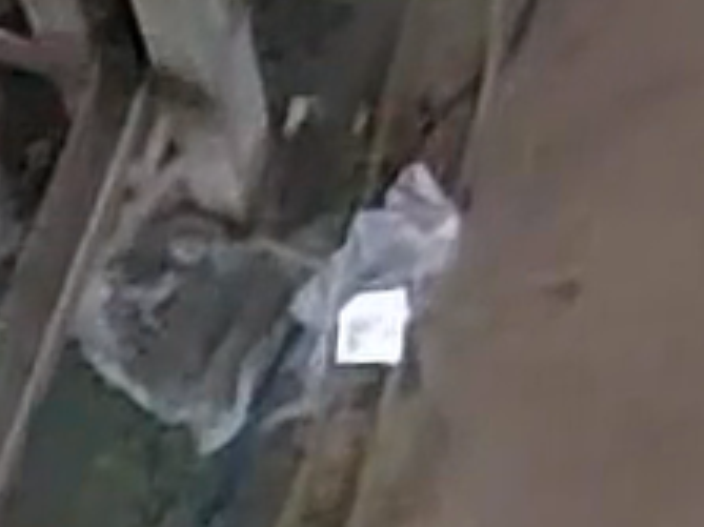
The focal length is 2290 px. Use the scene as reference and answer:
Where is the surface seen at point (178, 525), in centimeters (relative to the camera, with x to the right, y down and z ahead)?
(-10.3, 15.6, 137.1)

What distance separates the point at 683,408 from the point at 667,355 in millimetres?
33

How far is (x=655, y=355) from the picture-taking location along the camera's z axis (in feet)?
4.385

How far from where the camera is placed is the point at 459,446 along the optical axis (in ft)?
4.436

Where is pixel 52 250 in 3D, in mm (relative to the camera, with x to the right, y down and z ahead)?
(-160, -7, 1235)

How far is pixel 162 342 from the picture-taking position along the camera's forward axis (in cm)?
139.9

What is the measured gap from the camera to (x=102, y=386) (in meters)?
1.396

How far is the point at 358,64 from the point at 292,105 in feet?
0.163

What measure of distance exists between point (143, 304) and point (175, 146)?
0.323 feet

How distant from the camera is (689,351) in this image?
52.70 inches

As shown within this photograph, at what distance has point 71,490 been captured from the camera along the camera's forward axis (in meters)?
1.385

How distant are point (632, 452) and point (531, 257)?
153 millimetres

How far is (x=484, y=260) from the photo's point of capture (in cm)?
144.8

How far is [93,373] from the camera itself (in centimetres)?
139.6

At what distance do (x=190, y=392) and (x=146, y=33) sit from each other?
264 mm

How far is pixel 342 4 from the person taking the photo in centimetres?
148.2

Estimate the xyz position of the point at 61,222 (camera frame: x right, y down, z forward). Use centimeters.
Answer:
(-15.6, -2.2, 124.5)
